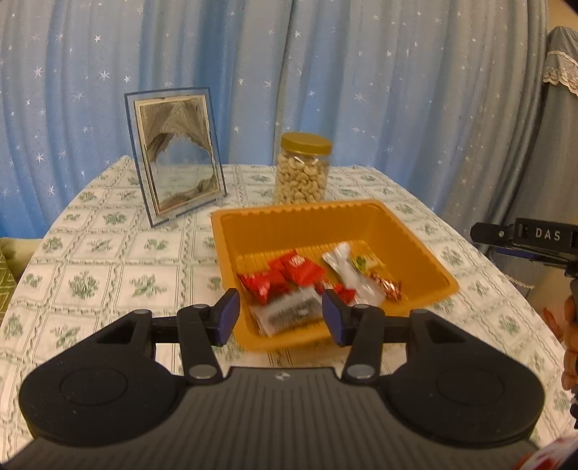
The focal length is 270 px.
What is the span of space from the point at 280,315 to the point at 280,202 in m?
0.264

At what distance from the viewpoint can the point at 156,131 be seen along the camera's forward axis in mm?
377

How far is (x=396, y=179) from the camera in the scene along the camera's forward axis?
3.171 ft

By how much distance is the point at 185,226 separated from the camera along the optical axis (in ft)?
1.411

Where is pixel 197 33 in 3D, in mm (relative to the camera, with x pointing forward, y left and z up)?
(533, 217, 499)

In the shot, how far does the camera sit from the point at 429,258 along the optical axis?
0.321 meters

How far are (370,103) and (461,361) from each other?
80.9 centimetres

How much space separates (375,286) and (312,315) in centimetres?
9.0

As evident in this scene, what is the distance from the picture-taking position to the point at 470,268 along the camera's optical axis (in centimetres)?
40.9

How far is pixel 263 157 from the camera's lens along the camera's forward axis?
2.405 feet

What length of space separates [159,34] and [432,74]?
0.879 m

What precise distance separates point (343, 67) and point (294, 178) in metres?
0.455

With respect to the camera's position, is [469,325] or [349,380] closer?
[349,380]

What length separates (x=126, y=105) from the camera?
1.073 feet

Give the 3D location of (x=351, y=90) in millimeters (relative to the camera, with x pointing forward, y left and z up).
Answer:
(701, -204, 407)

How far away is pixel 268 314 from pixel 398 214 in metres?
0.398

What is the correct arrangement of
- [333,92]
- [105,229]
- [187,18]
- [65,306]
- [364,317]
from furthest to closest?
1. [333,92]
2. [187,18]
3. [105,229]
4. [65,306]
5. [364,317]

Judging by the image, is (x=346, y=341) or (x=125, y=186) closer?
(x=346, y=341)

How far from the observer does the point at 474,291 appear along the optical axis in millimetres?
357

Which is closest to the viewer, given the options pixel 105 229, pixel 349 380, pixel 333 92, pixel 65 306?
pixel 349 380

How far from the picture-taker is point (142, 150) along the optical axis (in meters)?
0.363

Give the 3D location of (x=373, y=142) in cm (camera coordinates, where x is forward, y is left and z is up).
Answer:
(78.3, -28.8, 27.2)
